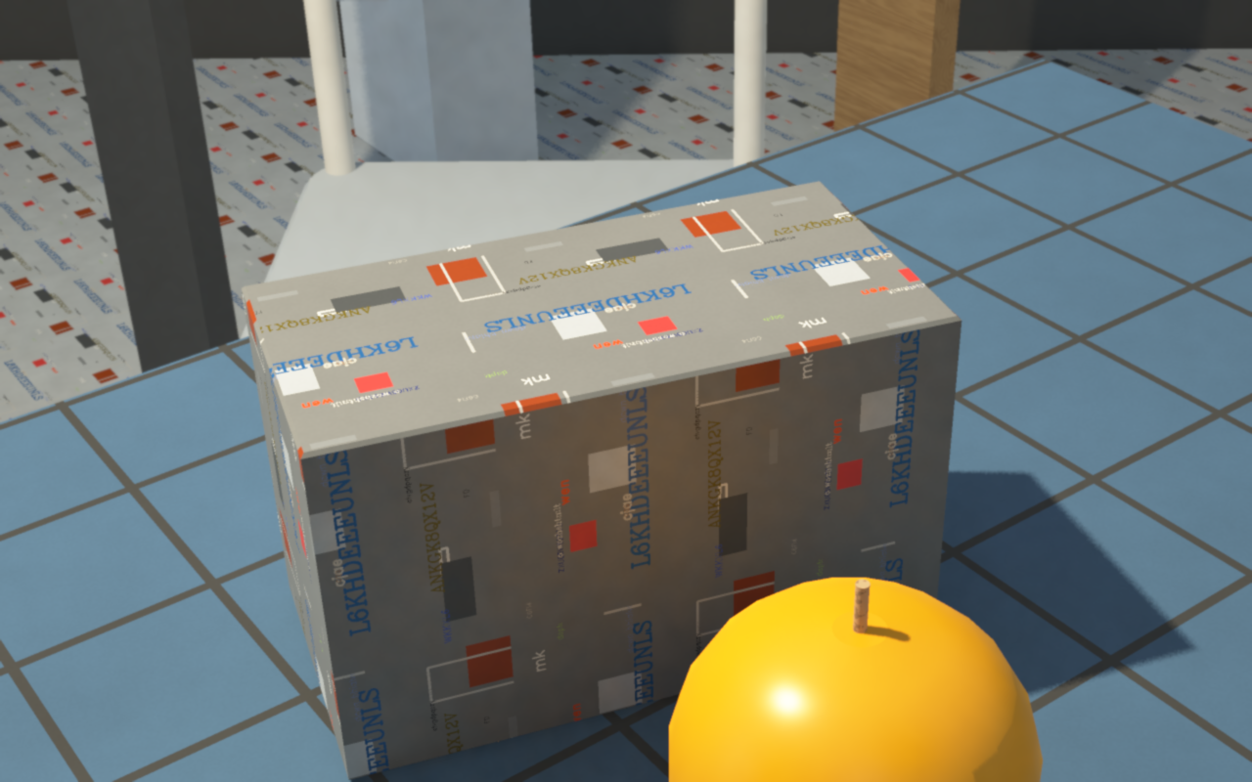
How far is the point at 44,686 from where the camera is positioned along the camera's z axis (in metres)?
0.401

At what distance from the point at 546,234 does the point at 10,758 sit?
0.162m

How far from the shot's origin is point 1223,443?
0.470 metres

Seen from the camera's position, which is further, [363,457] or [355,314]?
[355,314]

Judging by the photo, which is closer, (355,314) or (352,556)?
(352,556)

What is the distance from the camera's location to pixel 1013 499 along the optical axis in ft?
1.482

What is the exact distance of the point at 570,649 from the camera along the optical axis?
1.232ft

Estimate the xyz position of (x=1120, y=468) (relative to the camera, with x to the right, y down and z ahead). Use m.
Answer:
(0.128, 0.020, 0.462)

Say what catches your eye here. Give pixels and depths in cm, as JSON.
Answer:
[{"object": "box", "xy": [591, 456], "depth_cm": 35.1}]

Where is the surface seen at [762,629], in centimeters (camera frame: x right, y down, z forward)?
(2.4, 4.3, 32.0)

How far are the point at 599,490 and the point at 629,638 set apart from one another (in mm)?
41

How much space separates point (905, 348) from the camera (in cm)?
36.4

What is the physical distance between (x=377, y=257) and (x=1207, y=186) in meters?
1.008

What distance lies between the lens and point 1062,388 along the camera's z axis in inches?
19.46

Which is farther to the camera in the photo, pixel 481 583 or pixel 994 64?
pixel 994 64

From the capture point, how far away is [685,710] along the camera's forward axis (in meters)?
0.323

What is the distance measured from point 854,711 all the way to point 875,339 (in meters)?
0.088

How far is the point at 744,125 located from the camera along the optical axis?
5.298 feet
